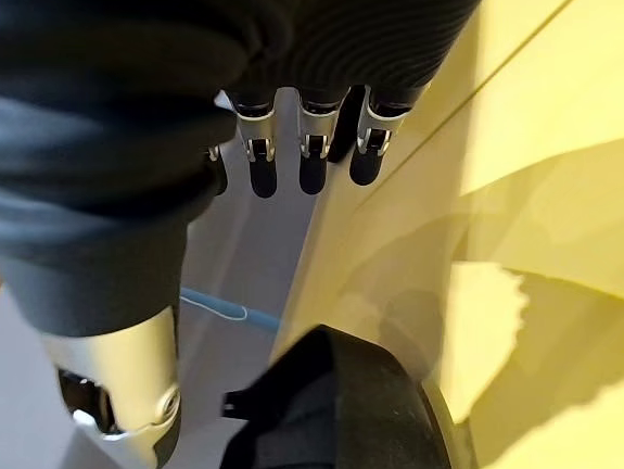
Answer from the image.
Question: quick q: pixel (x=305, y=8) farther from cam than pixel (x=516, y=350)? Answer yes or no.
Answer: no

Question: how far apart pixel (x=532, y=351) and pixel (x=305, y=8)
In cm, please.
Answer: 13.9 centimeters

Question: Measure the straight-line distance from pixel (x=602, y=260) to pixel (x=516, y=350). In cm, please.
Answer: 4.6 centimeters

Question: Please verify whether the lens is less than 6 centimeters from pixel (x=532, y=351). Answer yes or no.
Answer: no

